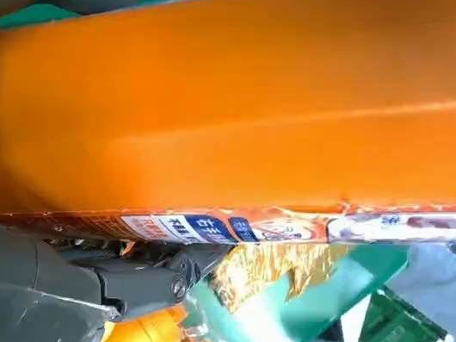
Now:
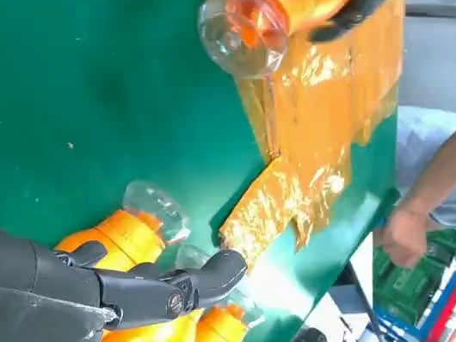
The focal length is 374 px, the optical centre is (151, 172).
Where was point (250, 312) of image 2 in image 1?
out of view
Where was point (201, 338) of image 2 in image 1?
out of view
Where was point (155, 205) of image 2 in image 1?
moved
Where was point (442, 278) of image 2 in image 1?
out of view
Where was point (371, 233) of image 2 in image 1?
[369, 295]
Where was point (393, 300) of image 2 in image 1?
out of view
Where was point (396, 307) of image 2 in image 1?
out of view
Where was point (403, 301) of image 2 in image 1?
out of view
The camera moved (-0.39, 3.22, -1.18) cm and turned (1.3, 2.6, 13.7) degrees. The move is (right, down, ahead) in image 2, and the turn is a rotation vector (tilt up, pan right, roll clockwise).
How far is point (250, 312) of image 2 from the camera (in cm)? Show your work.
In image 1: out of view, so can't triangulate
Depth by eye ~ 44.2 cm
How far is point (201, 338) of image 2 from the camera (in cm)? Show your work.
In image 1: out of view, so can't triangulate
Depth by eye ~ 41.4 cm
